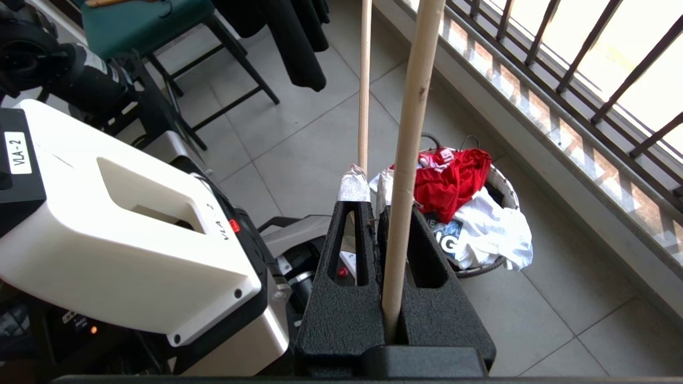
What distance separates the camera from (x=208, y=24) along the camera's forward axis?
1.24 meters

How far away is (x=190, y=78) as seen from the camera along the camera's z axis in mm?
1774

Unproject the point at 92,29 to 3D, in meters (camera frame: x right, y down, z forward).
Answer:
(-0.808, -0.524, 1.112)

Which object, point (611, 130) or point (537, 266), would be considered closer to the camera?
point (611, 130)

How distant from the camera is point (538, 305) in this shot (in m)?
1.09

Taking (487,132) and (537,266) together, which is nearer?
(537,266)

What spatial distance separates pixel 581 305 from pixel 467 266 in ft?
1.65

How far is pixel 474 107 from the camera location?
1278 millimetres

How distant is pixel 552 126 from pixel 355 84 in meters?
0.83

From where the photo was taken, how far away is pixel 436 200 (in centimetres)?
85.4

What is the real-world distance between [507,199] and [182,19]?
1089 millimetres

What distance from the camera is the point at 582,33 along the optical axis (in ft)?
2.79

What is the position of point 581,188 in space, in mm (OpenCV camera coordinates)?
(677, -11, 982)

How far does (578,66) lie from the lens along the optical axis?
2.868 ft

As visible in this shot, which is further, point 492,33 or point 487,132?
point 487,132

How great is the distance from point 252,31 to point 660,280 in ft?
4.39

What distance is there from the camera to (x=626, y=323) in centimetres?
101.2

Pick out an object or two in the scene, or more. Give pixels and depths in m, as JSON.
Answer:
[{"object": "red garment", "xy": [451, 175], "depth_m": 0.861}, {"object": "round laundry basket", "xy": [504, 186], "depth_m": 0.920}, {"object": "tiled floor", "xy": [560, 320], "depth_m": 1.059}]
